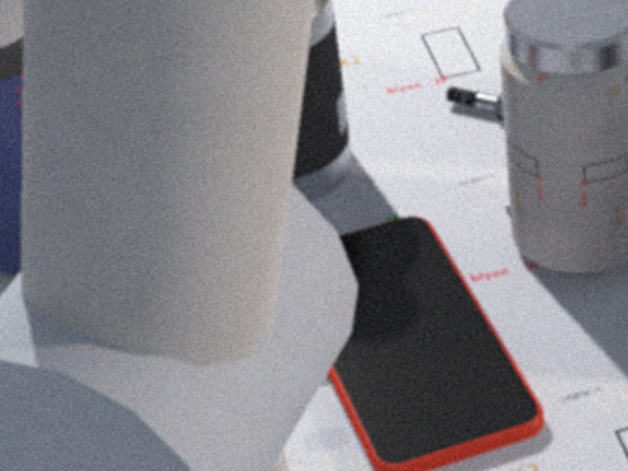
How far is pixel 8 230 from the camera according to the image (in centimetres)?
87.0

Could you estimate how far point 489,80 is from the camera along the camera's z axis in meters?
0.97

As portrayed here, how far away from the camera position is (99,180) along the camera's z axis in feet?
1.59

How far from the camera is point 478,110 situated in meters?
0.95

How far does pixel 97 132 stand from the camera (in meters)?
0.47

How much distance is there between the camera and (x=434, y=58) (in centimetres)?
99.0

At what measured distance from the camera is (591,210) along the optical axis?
0.82m

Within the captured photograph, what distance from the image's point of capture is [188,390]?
1.723 feet

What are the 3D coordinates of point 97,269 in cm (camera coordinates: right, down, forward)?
(-5.4, 0.8, 50.6)

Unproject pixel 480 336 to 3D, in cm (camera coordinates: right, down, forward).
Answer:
(6.8, 4.1, 81.3)

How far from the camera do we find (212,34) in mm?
453
